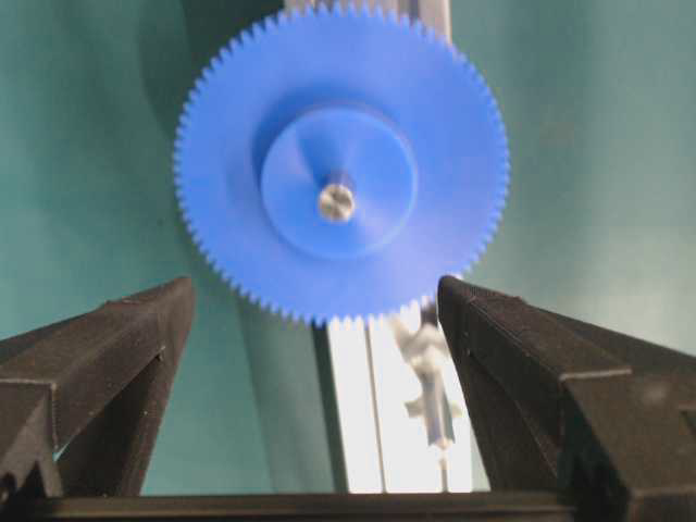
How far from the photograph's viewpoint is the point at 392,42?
234 mm

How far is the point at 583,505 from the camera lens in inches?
3.40

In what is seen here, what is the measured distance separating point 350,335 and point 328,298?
40 millimetres

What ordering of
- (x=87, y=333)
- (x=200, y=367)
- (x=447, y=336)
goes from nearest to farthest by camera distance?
(x=87, y=333) < (x=447, y=336) < (x=200, y=367)

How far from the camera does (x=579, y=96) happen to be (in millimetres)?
299

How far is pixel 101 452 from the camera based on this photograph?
129 mm

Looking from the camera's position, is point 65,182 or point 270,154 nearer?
point 270,154

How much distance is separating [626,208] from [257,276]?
175mm

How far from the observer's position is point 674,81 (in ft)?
0.965

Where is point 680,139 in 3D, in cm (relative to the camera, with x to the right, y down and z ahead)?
(15.3, -5.2, 30.5)

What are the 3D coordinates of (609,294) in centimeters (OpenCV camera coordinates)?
(13.2, 1.8, 33.3)

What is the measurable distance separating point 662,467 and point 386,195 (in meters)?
0.169

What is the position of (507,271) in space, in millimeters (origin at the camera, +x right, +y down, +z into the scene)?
(83, 7, 332)

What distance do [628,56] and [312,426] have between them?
0.233m

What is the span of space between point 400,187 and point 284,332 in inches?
4.87

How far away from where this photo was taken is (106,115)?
1.027 feet

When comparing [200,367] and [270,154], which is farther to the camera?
[200,367]

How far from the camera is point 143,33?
0.298 m

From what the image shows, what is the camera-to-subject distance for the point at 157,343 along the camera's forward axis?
0.140 m

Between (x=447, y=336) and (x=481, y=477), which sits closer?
(x=447, y=336)

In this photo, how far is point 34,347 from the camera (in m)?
0.113

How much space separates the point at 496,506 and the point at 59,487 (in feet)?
0.216

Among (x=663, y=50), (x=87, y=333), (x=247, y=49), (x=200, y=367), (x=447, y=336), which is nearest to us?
(x=87, y=333)
